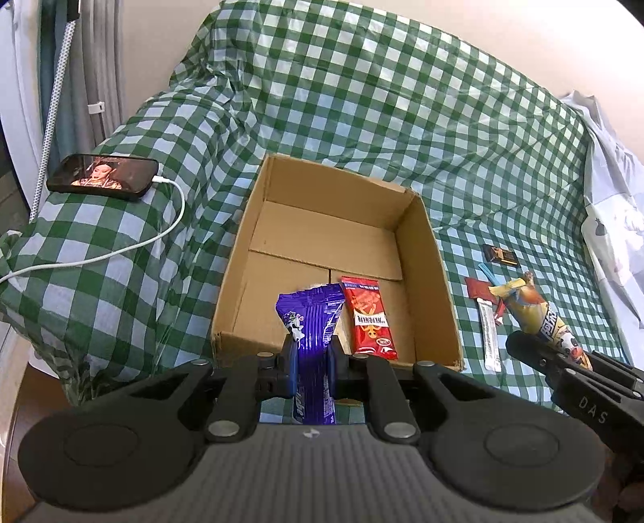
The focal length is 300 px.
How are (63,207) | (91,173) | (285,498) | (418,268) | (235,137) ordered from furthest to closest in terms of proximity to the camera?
(235,137) > (418,268) > (91,173) > (63,207) > (285,498)

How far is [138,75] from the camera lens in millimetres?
725

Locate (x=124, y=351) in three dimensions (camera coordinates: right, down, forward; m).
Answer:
(-0.207, 0.091, 0.271)

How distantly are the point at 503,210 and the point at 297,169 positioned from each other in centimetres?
62.1

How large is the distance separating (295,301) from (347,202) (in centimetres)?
43.0

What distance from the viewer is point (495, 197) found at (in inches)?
27.91

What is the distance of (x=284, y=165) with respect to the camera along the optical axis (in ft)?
1.62

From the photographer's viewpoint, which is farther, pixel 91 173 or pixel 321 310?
pixel 91 173

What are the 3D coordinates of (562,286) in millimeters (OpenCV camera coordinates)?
(741, 53, 661)

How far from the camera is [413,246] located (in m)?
0.50

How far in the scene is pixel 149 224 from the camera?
1.102 feet

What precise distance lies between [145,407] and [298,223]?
0.49 m

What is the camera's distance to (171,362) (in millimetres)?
353

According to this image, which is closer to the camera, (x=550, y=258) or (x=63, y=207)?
(x=63, y=207)

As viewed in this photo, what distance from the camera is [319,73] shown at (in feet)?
1.98

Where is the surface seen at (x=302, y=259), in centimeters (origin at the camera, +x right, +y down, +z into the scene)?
(-1.8, -1.4, 48.3)

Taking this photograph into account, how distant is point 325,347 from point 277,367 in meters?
0.03

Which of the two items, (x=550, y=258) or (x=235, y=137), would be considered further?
(x=550, y=258)

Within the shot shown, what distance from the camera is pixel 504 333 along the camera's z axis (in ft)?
1.66

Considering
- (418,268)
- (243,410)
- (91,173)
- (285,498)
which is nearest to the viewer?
(285,498)

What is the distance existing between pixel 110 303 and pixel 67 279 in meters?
0.06

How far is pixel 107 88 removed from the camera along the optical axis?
2.125 ft

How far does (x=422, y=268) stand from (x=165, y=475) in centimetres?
46.0
